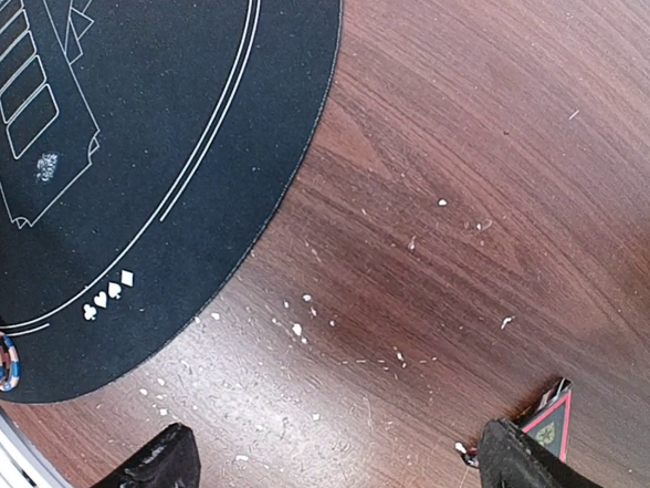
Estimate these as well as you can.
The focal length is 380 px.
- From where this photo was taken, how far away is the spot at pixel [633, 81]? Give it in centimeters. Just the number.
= 17.3
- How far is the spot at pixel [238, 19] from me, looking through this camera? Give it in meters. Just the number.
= 0.183
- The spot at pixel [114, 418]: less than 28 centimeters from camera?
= yep
